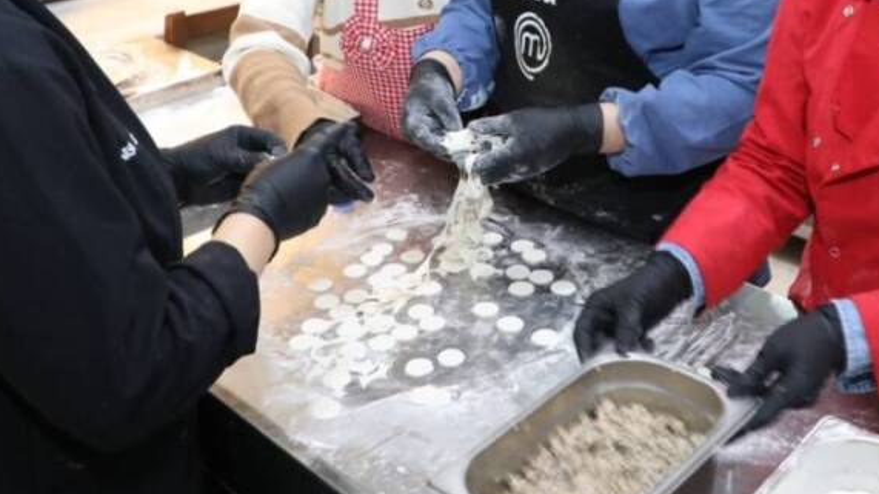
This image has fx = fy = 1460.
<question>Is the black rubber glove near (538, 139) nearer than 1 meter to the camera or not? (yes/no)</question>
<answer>no</answer>
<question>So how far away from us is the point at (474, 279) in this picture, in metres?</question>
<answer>roughly 1.68 meters</answer>
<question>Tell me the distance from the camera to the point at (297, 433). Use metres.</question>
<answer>roughly 1.47 meters</answer>
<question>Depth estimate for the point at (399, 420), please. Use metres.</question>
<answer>roughly 1.49 meters</answer>
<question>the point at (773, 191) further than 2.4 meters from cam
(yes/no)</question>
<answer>no</answer>
